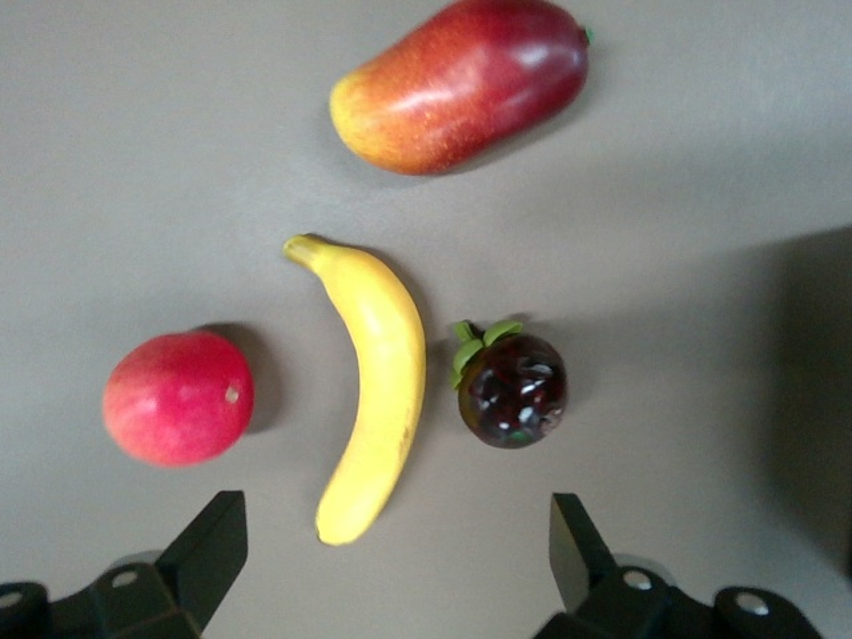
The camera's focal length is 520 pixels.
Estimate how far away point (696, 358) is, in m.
0.289
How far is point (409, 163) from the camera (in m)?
0.249
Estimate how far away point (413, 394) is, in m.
0.284
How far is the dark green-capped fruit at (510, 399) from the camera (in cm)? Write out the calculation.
Real size ≈ 6.6 cm
Opposite edges: (510, 320), (510, 447)
Size in pixels = 447 - 320 = 127 px
Depth = focal length * real size / size in pixels = 520 * 6.6 / 127 = 27.0 cm
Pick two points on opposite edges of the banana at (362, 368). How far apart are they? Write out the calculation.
Real size ≈ 15.8 cm
Opposite edges: (348, 246), (379, 512)
Size in pixels = sqrt((379 - 348)^2 + (512 - 246)^2) = 268 px
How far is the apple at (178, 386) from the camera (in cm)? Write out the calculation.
Real size ≈ 7.3 cm
Opposite edges: (178, 333), (178, 465)
Size in pixels = 465 - 333 = 132 px
Depth = focal length * real size / size in pixels = 520 * 7.3 / 132 = 28.8 cm
